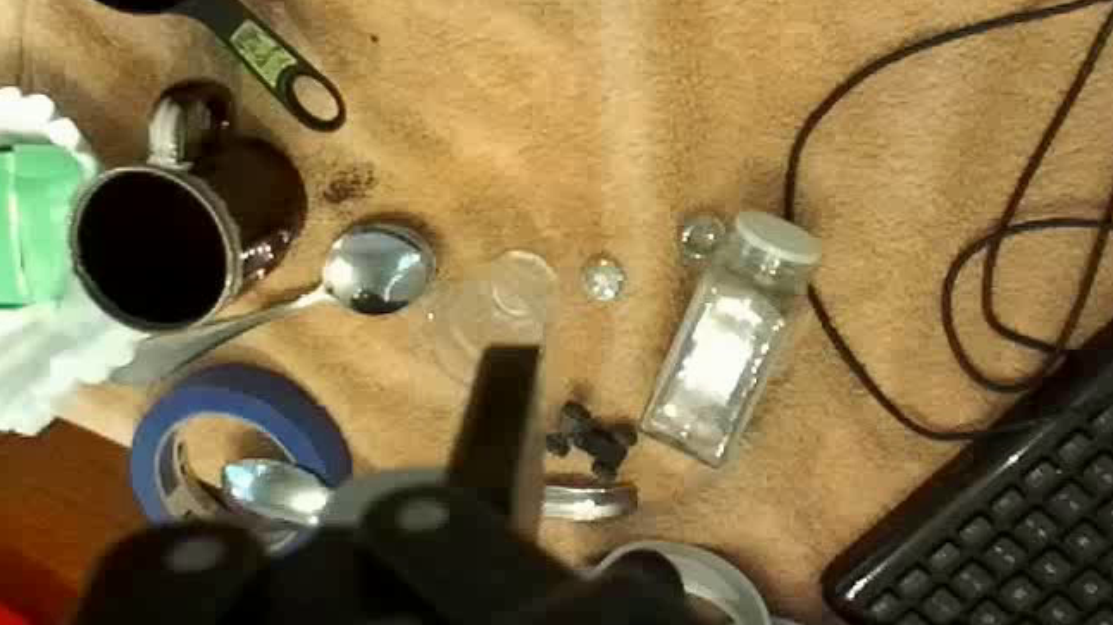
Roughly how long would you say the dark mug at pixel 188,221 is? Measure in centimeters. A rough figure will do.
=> I'd say 10 centimetres.
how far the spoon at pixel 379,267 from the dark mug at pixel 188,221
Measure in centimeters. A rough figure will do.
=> Approximately 9 centimetres.
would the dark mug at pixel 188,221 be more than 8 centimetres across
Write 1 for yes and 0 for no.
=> 0
